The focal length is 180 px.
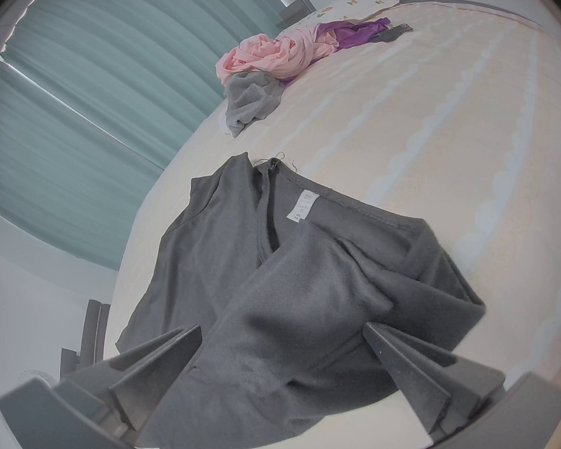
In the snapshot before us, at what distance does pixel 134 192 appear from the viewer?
137.3cm

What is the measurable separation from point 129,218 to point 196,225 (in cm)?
188.3

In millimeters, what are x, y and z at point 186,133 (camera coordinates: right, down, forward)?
(-770, -760, 1288)

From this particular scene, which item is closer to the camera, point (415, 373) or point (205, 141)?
point (415, 373)

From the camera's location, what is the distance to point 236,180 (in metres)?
0.239

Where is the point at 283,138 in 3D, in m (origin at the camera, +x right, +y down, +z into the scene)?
(0.005, -0.126, 0.248)

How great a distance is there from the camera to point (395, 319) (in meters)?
0.079

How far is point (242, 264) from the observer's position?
0.168 metres

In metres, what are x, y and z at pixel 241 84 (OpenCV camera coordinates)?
(-0.083, -0.308, 0.331)

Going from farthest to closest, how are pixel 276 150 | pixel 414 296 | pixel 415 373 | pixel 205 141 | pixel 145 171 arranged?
pixel 145 171 → pixel 205 141 → pixel 276 150 → pixel 414 296 → pixel 415 373

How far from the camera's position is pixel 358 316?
0.091m

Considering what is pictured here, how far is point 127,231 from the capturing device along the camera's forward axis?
1.565 meters

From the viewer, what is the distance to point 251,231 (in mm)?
182

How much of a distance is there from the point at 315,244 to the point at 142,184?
1.832 meters

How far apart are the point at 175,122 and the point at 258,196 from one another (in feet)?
4.976

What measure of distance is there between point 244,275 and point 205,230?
0.117m

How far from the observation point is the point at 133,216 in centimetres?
150.1

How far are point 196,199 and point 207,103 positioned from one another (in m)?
1.384

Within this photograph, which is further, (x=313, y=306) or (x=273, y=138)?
(x=273, y=138)

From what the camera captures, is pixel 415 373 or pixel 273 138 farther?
pixel 273 138

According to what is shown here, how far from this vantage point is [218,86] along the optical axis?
1.168 metres

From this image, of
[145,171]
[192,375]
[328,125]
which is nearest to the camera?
[192,375]

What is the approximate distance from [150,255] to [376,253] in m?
0.515
